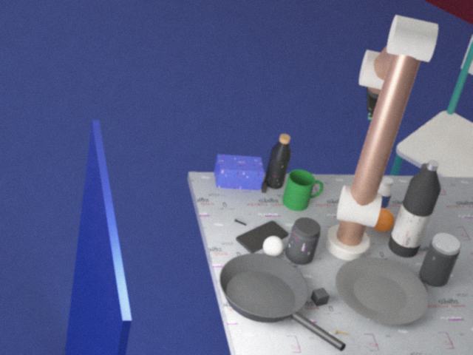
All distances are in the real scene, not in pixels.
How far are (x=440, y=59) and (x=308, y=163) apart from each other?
51.79 inches

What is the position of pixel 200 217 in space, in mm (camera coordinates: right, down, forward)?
(-102, 115, 3078)

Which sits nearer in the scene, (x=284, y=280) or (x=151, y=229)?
(x=284, y=280)

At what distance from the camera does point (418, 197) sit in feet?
9.743

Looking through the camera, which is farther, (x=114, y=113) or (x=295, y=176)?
(x=114, y=113)

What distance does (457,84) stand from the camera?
427.7 centimetres

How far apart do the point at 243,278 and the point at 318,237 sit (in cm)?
23.4

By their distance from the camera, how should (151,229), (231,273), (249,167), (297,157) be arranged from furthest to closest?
(297,157) > (151,229) > (249,167) > (231,273)

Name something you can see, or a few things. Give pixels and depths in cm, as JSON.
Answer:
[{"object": "jar", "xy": [440, 259], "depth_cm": 295.5}, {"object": "ball", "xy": [273, 246], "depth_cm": 296.2}]

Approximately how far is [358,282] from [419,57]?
0.671m

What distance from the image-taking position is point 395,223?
307.9 centimetres

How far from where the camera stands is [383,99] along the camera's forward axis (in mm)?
2762

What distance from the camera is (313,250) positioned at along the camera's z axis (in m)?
2.968

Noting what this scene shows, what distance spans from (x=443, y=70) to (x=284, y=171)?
8.454 feet

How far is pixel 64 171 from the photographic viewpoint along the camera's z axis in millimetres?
4375

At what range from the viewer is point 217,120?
485.1 centimetres

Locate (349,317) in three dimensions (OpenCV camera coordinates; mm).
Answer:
(298, 371, 2863)

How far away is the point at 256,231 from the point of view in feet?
10.033
